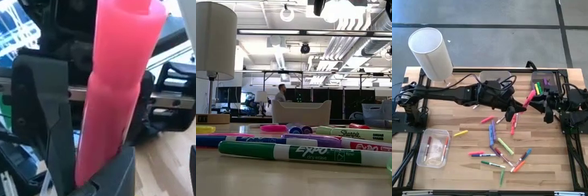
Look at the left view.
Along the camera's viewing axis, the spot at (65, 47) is 173 millimetres out.
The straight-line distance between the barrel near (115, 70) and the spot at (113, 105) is 12 millimetres.
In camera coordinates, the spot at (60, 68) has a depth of 153 millimetres.
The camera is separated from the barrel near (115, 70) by 74 millimetres.
